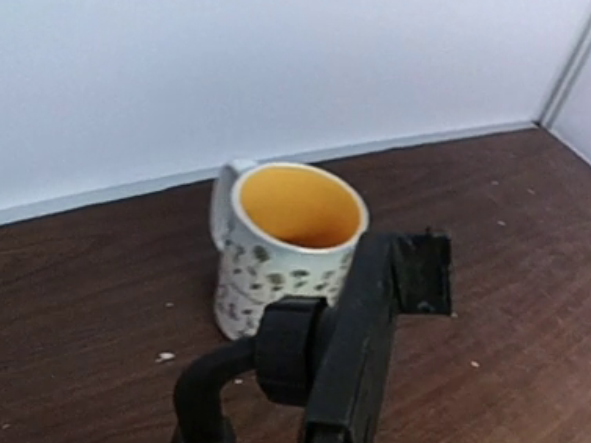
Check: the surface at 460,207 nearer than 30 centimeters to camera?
No.
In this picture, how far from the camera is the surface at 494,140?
75.3 centimeters.
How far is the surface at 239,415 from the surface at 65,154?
28.1 centimeters.
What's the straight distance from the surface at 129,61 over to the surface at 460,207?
39.3 centimeters.
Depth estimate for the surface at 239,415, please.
34.5 centimeters.
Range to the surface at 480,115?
78.6 centimeters.
